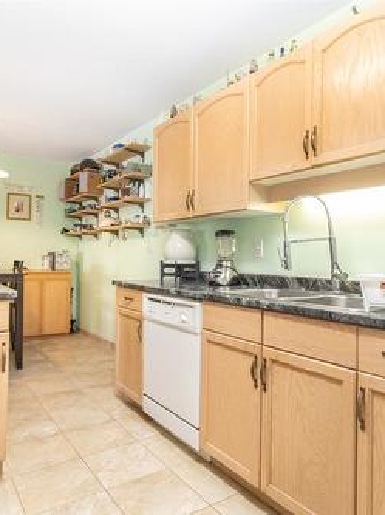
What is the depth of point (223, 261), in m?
2.528
